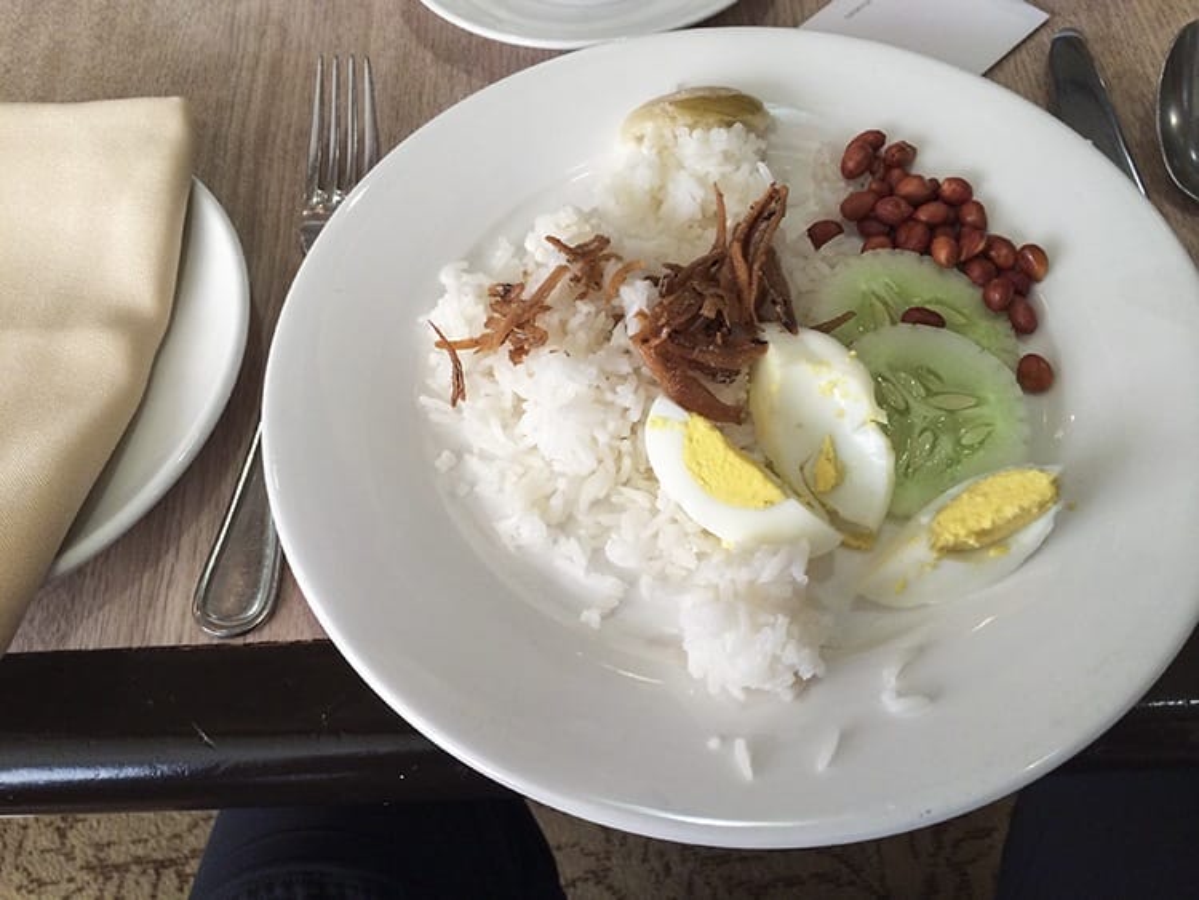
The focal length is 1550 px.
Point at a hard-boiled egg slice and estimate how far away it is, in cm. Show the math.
Pixel: (966, 537)
Opposite edges: (865, 597), (1057, 485)
Span in the image = sqrt((1057 - 865)^2 + (597 - 485)^2) = 222 px
Actual span: about 5.9 cm
Depth = focal length * actual span / span in the image = 1550 * 5.9 / 222 = 41.2 cm
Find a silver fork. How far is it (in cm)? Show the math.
Pixel: (250, 512)
Opposite edges: (221, 637), (350, 56)
Span in the image = sqrt((350 - 221)^2 + (637 - 56)^2) = 595 px
Actual span: about 16.8 cm
Depth = focal length * actual span / span in the image = 1550 * 16.8 / 595 = 43.8 cm
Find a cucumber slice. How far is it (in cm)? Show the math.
Pixel: (905, 290)
Opposite edges: (824, 282), (1011, 323)
Span in the image = sqrt((1011 - 824)^2 + (323 - 282)^2) = 191 px
Actual span: about 5.9 cm
Depth = focal length * actual span / span in the image = 1550 * 5.9 / 191 = 47.9 cm
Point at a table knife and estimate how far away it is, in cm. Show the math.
Pixel: (1087, 101)
Opposite edges: (1054, 35), (1143, 195)
Span in the image = sqrt((1143 - 1054)^2 + (195 - 35)^2) = 183 px
Actual span: about 6.0 cm
Depth = focal length * actual span / span in the image = 1550 * 6.0 / 183 = 50.8 cm
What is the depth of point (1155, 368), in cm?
43.1
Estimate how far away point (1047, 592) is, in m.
0.403
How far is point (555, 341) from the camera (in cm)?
46.1
